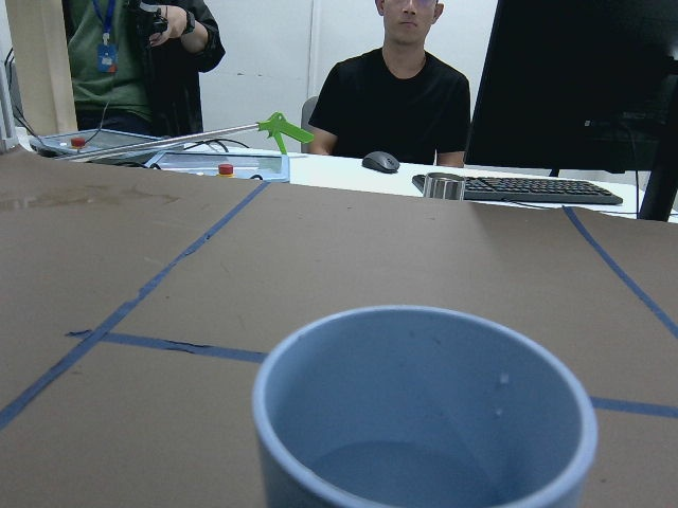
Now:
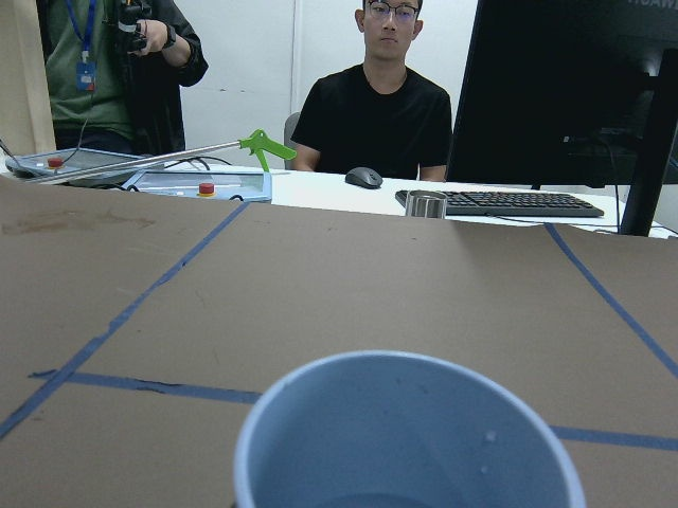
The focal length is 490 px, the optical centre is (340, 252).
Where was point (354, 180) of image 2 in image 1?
[371, 164]
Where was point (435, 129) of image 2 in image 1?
[454, 114]
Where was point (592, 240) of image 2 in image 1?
[610, 224]
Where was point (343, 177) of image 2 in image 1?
[360, 161]
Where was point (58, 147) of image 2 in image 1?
[80, 128]
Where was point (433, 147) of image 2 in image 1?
[451, 133]
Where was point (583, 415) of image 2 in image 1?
[597, 384]
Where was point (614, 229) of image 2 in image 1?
[633, 216]
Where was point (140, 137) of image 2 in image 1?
[159, 119]
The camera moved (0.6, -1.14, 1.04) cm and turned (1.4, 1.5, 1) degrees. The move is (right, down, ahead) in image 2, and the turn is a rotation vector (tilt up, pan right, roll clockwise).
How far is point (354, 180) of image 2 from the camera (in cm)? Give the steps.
In image 1: (371, 164)
Lens distortion: small
Corrected for the turn = (371, 164) rotated by (-1.4, -1.5, -1) degrees = (357, 176)
Disparity in y = 176 − 180 = -4 px, too small to triangulate
Estimated depth ≈ 123.2 cm
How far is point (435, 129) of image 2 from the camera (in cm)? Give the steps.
In image 1: (454, 114)
Lens distortion: small
Corrected for the turn = (454, 114) rotated by (-1.4, -1.5, -1) degrees = (438, 126)
Disparity in x = 438 − 435 = 3 px, too small to triangulate
Estimated depth ≈ 149.9 cm
